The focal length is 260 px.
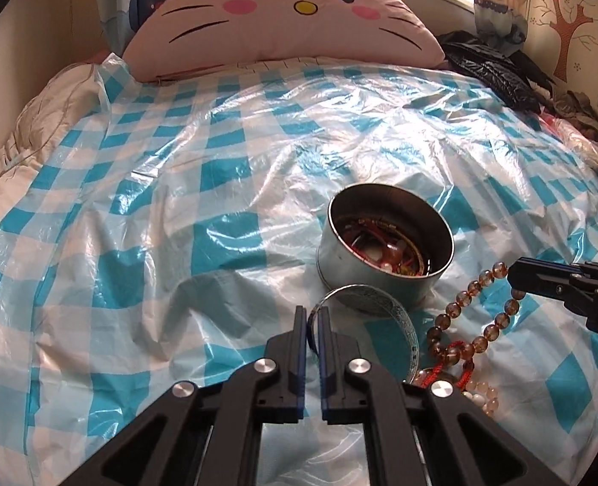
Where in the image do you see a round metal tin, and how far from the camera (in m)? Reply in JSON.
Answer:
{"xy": [390, 245], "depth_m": 0.202}

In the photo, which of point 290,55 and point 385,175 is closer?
point 385,175

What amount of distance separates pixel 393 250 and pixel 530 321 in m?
0.14

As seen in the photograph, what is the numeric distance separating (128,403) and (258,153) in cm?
28.2

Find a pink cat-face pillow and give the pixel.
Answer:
[285,17]

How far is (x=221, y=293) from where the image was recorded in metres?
0.17

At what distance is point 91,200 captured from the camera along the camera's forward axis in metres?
0.24

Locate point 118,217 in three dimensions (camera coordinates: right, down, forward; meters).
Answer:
(-0.189, -0.028, 0.225)

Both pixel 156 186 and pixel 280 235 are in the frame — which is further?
pixel 156 186

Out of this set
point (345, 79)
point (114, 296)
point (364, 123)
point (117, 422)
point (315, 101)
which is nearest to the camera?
point (117, 422)

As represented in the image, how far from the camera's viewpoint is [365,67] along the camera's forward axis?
2.049ft

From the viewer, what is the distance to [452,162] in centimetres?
28.1

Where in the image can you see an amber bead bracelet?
(474,307)

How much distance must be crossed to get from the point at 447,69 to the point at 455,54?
10.4cm

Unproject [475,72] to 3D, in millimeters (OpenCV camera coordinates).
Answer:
(617, -624, 630)

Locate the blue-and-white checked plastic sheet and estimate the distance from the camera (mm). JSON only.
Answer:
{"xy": [182, 204], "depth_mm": 235}

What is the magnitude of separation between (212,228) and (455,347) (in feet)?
0.65

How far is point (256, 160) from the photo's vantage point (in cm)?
27.6

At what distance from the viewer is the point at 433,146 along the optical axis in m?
0.31

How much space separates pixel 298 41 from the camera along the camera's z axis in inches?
24.46

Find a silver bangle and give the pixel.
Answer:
(400,324)

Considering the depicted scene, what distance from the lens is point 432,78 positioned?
0.63 m
